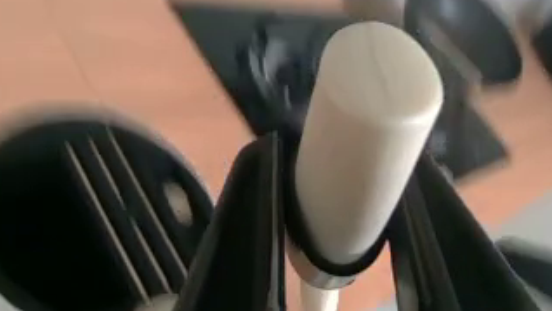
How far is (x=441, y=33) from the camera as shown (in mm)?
1114

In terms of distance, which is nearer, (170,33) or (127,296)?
(127,296)

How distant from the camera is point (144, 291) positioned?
27.4 cm

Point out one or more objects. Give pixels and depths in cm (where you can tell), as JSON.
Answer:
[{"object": "handle", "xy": [367, 124]}, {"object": "dark pan", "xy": [467, 28], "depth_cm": 113.2}]

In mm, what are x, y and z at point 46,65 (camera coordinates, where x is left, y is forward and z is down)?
(243, 609, -96)

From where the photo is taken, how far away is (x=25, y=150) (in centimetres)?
28.5

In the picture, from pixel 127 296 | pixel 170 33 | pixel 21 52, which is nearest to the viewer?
pixel 127 296

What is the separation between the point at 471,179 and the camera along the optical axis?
0.972 meters

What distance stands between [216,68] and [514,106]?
83.4cm

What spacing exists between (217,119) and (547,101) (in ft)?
3.640

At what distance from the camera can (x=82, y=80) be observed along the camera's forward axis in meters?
0.629

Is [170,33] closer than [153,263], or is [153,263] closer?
[153,263]

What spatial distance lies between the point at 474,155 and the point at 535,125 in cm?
39.8

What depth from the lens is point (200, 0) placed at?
82.2 centimetres

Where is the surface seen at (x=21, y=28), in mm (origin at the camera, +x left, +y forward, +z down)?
(273, 620, -137)

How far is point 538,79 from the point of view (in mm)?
1541

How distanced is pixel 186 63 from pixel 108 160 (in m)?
0.466

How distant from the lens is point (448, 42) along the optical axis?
1.109m
